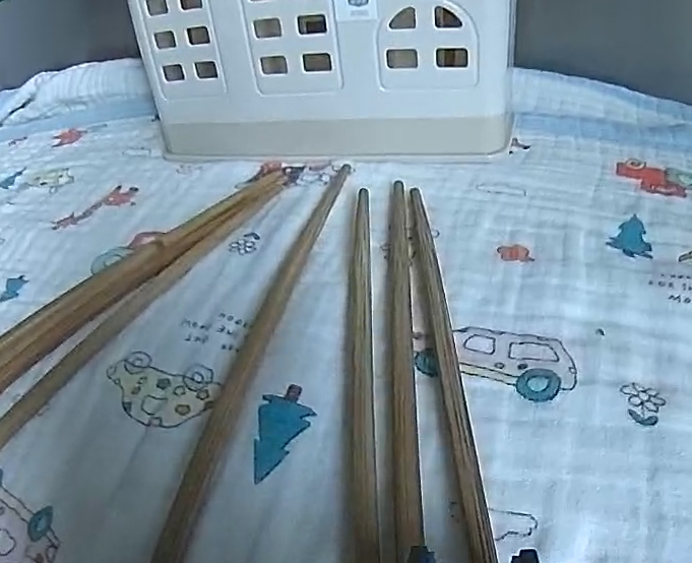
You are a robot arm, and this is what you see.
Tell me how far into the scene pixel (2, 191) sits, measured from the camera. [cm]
Around 36.9 centimeters.

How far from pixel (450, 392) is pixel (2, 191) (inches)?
Straight line: 13.3 inches.

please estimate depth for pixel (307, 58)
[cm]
That's 28.3 centimeters.

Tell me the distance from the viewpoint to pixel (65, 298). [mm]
251 millimeters.

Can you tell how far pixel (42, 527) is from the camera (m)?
The depth is 0.161 meters.

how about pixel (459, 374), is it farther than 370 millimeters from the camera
nope

